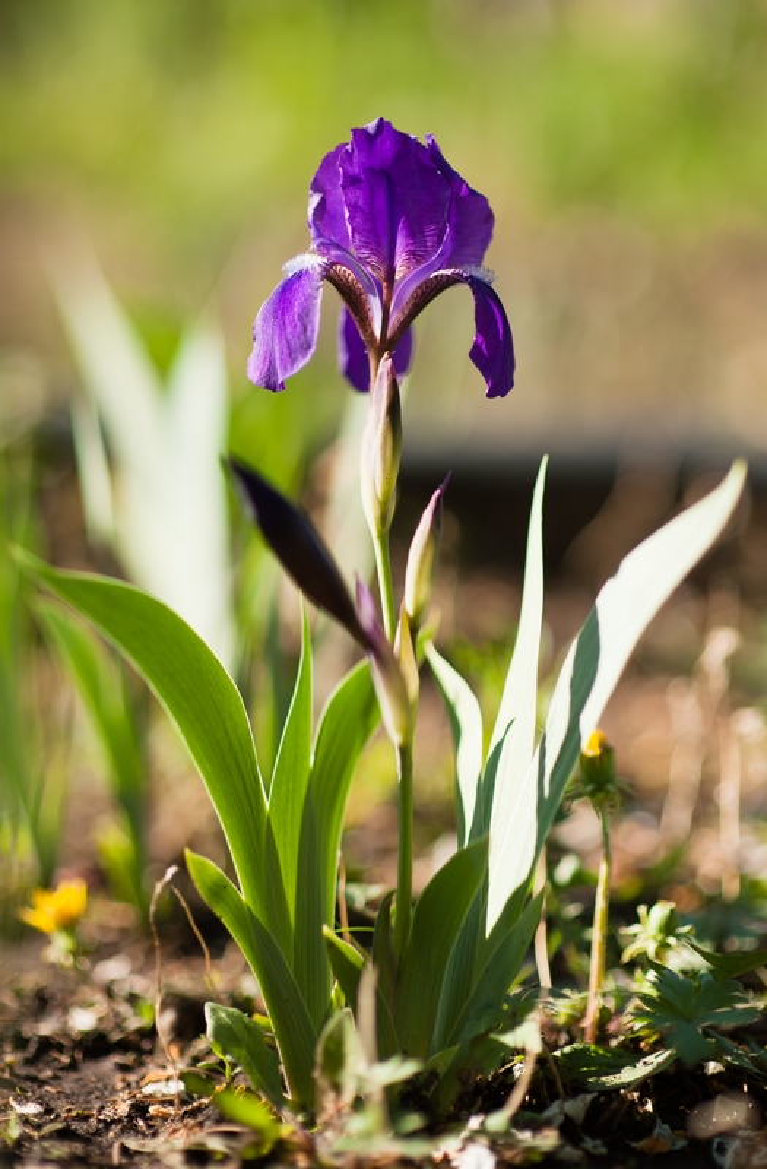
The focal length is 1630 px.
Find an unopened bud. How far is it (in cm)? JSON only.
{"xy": [298, 548], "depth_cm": 37.5}
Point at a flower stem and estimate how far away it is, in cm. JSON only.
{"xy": [598, 938], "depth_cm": 45.1}
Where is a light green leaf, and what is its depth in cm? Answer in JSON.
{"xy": [598, 678], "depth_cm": 40.8}
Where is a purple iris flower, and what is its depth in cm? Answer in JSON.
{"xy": [383, 262], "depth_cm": 40.4}
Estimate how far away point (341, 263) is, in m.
0.41
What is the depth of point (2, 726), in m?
0.57
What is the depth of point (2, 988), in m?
0.53
